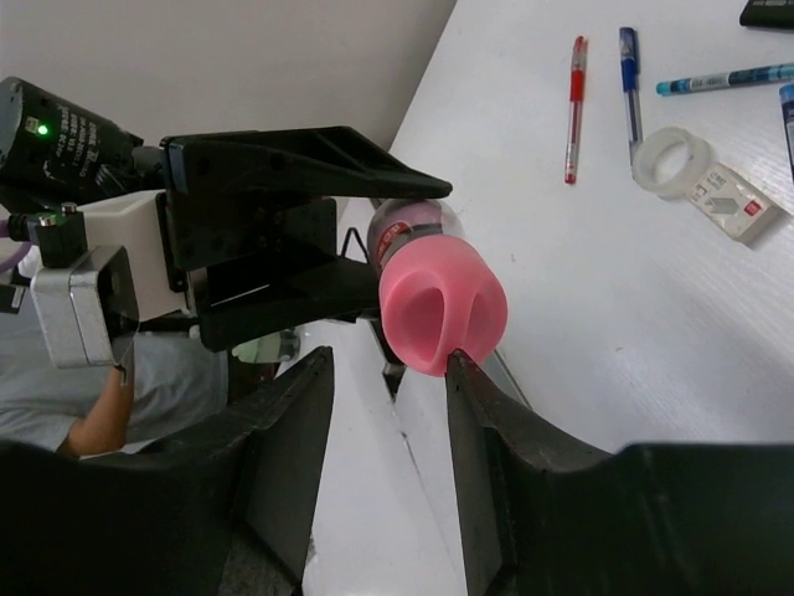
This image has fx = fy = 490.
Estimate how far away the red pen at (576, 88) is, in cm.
50.7
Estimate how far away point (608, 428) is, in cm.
40.1
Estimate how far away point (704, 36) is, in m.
0.377
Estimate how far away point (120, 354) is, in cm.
20.0
